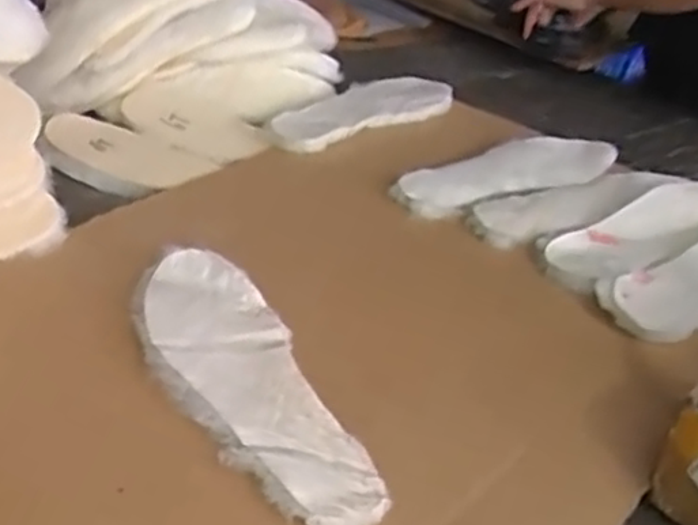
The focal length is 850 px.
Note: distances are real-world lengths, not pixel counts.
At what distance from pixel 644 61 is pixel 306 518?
1.318 meters

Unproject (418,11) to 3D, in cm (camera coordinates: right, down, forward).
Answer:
(11.9, -43.1, 146.1)

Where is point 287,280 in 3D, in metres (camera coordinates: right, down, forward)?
(-0.065, 0.019, 0.897)

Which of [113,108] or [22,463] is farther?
[113,108]

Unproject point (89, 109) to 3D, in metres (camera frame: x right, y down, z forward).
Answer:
(-0.287, -0.169, 0.937)

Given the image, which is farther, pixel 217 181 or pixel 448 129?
pixel 448 129

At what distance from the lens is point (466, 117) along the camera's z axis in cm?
106.1

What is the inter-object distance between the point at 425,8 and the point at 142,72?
25.49 inches

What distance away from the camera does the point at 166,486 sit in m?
0.520

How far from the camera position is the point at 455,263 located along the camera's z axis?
84.5 cm

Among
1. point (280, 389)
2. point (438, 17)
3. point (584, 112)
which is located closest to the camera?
point (280, 389)

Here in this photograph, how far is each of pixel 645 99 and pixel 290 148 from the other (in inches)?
26.54

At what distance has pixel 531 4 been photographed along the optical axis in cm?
125.9

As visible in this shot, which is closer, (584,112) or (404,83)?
(404,83)

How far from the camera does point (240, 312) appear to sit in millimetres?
652

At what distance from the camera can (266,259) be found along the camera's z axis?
89.5 cm

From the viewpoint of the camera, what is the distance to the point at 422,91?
105.3 cm

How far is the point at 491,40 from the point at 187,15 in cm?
55.5

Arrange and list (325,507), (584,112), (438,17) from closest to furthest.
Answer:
(325,507) < (584,112) < (438,17)

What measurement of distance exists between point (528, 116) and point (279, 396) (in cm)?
71.9

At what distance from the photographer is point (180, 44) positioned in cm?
99.1

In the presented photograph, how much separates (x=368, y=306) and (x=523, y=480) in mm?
340

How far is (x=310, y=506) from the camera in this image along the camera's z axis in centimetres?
50.8
